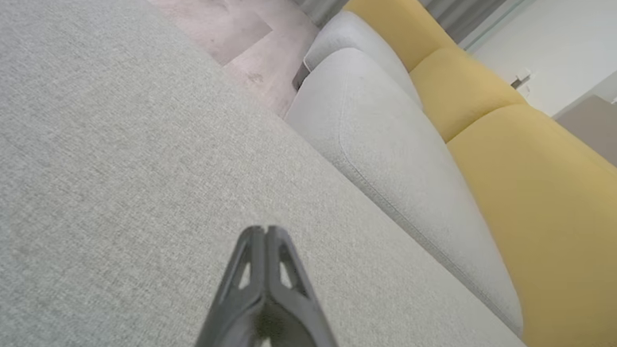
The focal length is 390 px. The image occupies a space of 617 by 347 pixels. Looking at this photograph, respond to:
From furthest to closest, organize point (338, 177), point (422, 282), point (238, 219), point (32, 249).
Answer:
1. point (338, 177)
2. point (422, 282)
3. point (238, 219)
4. point (32, 249)

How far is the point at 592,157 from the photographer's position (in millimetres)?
1143

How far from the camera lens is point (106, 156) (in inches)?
7.50

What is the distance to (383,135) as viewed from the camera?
2.601ft

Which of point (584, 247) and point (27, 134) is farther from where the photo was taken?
point (584, 247)

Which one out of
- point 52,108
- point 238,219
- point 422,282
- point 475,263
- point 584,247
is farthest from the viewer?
point 584,247

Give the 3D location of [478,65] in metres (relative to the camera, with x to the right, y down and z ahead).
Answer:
(0.850, -0.541, 2.117)

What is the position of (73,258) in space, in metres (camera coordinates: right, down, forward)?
(-0.094, 0.034, 0.143)

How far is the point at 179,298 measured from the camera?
0.166 meters

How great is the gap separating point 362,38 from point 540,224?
1223 mm

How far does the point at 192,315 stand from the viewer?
0.542 ft

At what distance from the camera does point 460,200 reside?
0.899m

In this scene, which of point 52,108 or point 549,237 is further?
point 549,237

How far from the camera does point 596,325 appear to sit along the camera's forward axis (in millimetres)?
745

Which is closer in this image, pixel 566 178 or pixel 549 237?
pixel 549 237

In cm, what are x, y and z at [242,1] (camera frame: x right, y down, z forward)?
(-37.1, -94.5, 219.3)

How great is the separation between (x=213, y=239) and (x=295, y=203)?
4.02 inches

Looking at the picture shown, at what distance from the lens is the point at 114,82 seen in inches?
9.36

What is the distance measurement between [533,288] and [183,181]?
2.976ft

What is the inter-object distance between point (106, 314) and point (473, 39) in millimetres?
3689

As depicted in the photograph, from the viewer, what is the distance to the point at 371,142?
729mm

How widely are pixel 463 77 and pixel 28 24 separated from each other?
2.072 metres

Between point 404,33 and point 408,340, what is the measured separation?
2689 mm
